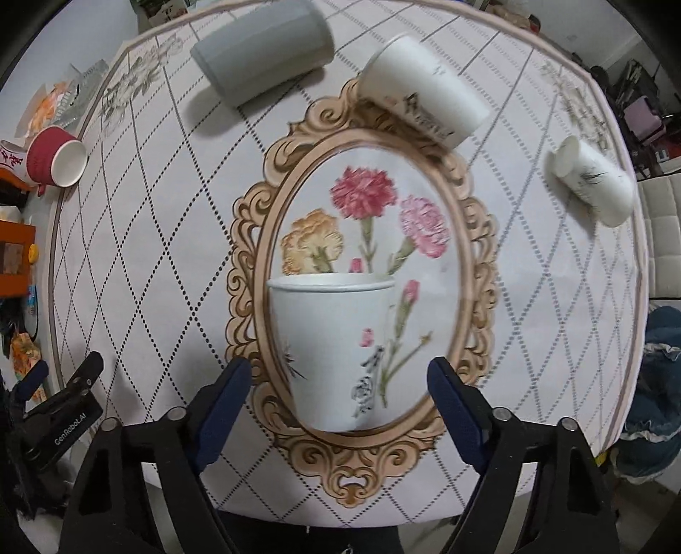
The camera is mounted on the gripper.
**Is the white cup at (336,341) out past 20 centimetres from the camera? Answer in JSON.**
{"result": false}

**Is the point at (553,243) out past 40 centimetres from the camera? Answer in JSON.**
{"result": false}

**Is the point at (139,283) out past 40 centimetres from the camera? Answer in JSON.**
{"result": false}

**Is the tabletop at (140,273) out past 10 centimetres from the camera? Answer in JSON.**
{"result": true}

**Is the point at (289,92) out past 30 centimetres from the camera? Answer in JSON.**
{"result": false}

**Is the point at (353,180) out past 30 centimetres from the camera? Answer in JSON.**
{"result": false}

